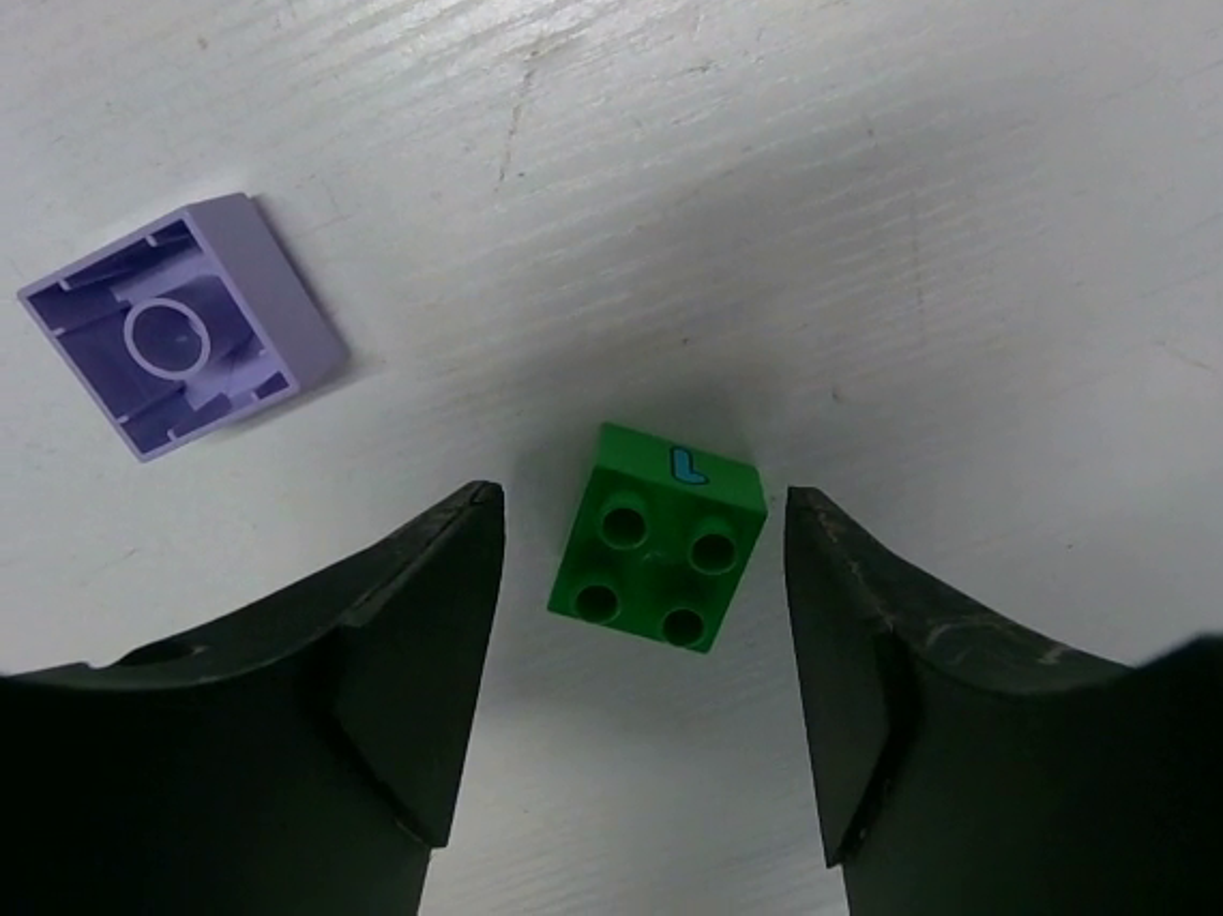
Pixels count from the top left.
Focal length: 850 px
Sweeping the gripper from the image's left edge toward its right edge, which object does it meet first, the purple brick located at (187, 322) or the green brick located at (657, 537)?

the purple brick

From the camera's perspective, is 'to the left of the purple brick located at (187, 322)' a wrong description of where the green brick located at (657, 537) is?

yes

